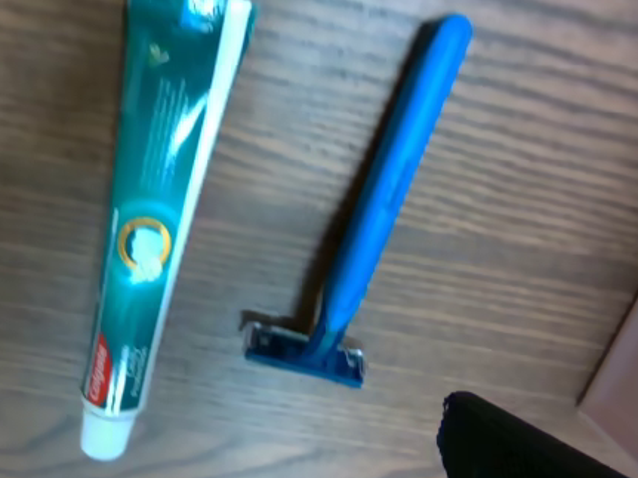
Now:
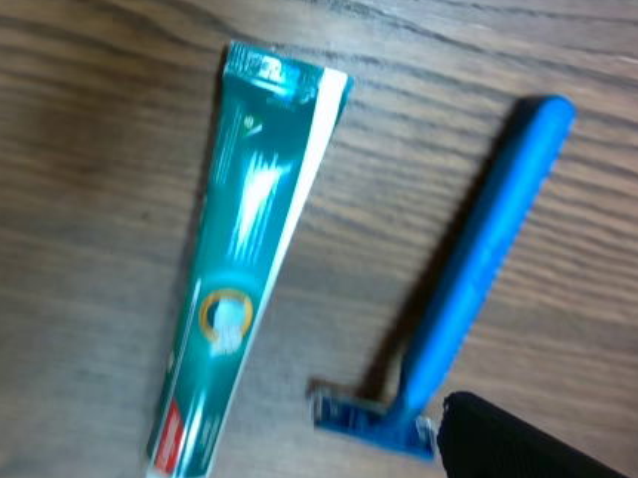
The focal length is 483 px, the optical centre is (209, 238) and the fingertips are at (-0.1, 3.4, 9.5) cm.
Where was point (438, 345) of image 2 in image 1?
[354, 271]
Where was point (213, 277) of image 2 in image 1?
[129, 206]
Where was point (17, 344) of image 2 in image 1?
out of view
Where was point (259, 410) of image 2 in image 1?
[196, 347]
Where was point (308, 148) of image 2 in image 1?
[215, 76]
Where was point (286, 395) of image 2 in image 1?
[220, 331]
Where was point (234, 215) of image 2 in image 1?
[145, 144]
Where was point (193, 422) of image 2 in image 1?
[121, 354]
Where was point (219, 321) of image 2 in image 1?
[138, 250]
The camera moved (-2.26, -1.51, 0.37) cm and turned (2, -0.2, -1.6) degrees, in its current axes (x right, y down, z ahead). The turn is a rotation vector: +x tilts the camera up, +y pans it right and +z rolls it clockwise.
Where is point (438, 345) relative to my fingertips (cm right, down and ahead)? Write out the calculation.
In image 1: (354, 271)
Lens distortion: small
With the camera's turn undone = (354, 271) rotated by (-2, 0.2, 1.6) degrees = (355, 292)
Parallax in x = 355 - 438 = -83 px
Pixels from centre = 355 - 209 = 146 px
Depth = (focal length × move right - pixels from centre × move ahead) / parallax = (483 × (-2.26) - 146 × 0.37) / (-83) = (-1091.58 - 54.02) / (-83) = -1145.6 / (-83) = 13.8 cm
Right of the camera = (x - centre x) × depth / focal length = (438 - 209) × 13.8 / 483 = 6.5 cm
Down from the camera = (y - centre y) × depth / focal length = (345 - 238) × 13.8 / 483 = 3.1 cm
Offset = (right, down, depth) - fingertips = (6.5, 3.1, 13.8) - (-0.1, 3.4, 9.5) = (6.6, -0.3, 4.3) cm
Between the fingers? no
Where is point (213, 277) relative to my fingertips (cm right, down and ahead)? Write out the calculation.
In image 1: (129, 206)
Lens distortion: small
With the camera's turn undone = (129, 206) rotated by (-2, 0.2, 1.6) degrees = (132, 221)
Parallax in x = 132 - 213 = -81 px
Pixels from centre = 132 - 209 = -77 px
Depth = (focal length × move right - pixels from centre × move ahead) / parallax = (483 × (-2.26) - (-77) × 0.37) / (-81) = (-1091.58 - (-28.49)) / (-81) = -1063.09 / (-81) = 13.1 cm
Right of the camera = (x - centre x) × depth / focal length = (213 - 209) × 13.1 / 483 = 0.1 cm
Down from the camera = (y - centre y) × depth / focal length = (277 - 238) × 13.1 / 483 = 1.1 cm
Offset = (right, down, depth) - fingertips = (0.1, 1.1, 13.1) - (-0.1, 3.4, 9.5) = (0.2, -2.3, 3.6) cm
Between the fingers? no
